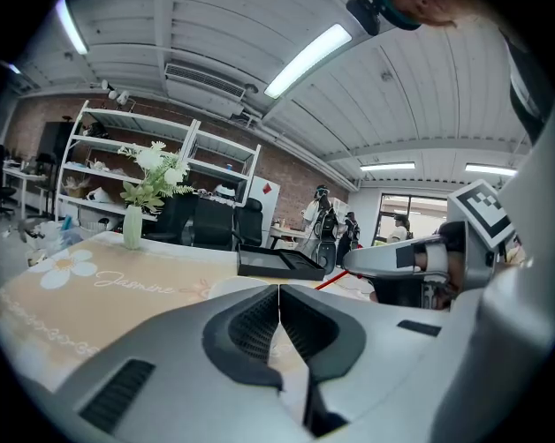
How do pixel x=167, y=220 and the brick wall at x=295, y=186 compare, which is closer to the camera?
pixel x=167, y=220
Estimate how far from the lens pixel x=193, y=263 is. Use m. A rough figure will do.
roughly 0.34 metres
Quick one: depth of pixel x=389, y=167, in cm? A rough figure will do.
roughly 205 centimetres
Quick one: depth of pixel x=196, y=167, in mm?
roughly 1691 millimetres
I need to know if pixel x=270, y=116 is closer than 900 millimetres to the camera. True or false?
false
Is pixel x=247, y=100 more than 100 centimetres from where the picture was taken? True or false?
true
